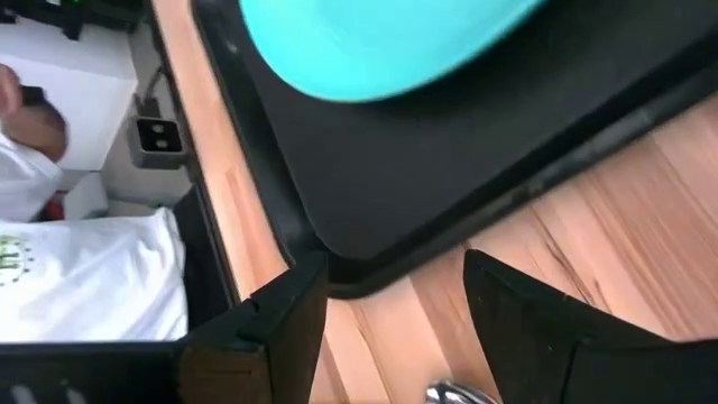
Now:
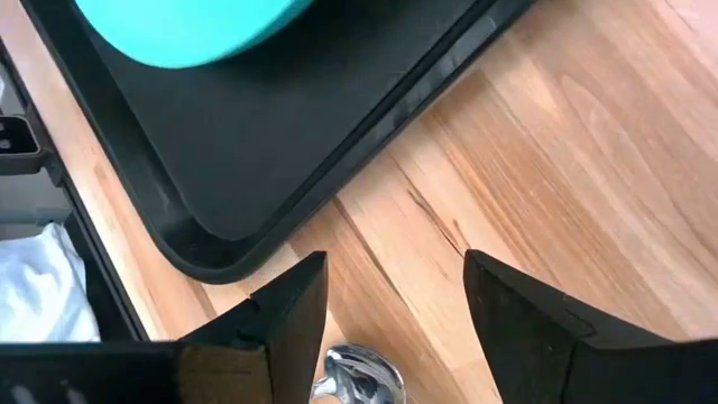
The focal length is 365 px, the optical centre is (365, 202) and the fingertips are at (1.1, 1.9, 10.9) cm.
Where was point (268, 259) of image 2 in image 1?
[385, 289]
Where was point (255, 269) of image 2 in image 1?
[369, 295]
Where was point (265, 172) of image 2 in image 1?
[393, 205]
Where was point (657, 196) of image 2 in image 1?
out of view
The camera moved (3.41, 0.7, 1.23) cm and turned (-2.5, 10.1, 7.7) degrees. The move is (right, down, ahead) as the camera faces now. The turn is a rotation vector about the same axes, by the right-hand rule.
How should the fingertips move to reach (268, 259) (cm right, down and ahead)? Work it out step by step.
In image 1: (385, 289)
Lens distortion: small
With the camera's turn undone = (385, 289) rotated by (2.5, -10.1, -7.7) degrees = (331, 273)
Shift in x = 331 - 268 = 63 px
Pixels from centre = 331 - 365 = -34 px
Depth = (focal length × move right - pixels from centre × move ahead) / shift = (365 × 3.41 - (-34) × 1.23) / 63 = (1244.65 - (-41.82)) / 63 = 1286.47 / 63 = 20.4 cm
Right of the camera = (x - centre x) × depth / focal length = (268 - 365) × 20.4 / 365 = -5.4 cm
Down from the camera = (y - centre y) × depth / focal length = (259 - 202) × 20.4 / 365 = 3.2 cm
Offset = (right, down, depth) - fingertips = (-5.4, 3.2, 20.4) - (1.1, 1.9, 10.9) = (-6.5, 1.3, 9.5) cm
Between the fingers? no
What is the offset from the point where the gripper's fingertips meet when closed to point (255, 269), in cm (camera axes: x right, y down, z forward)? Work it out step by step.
In image 1: (369, 295)
Lens distortion: small
With the camera's turn undone = (369, 295) rotated by (2.5, -10.1, -7.7) degrees = (316, 282)
Shift in x = 316 - 255 = 61 px
Pixels from centre = 316 - 365 = -49 px
Depth = (focal length × move right - pixels from centre × move ahead) / shift = (365 × 3.41 - (-49) × 1.23) / 61 = (1244.65 - (-60.27)) / 61 = 1304.92 / 61 = 21.4 cm
Right of the camera = (x - centre x) × depth / focal length = (255 - 365) × 21.4 / 365 = -6.4 cm
Down from the camera = (y - centre y) × depth / focal length = (269 - 202) × 21.4 / 365 = 3.9 cm
Offset = (right, down, depth) - fingertips = (-6.4, 3.9, 21.4) - (1.1, 1.9, 10.9) = (-7.5, 2.0, 10.5) cm
Between the fingers? no
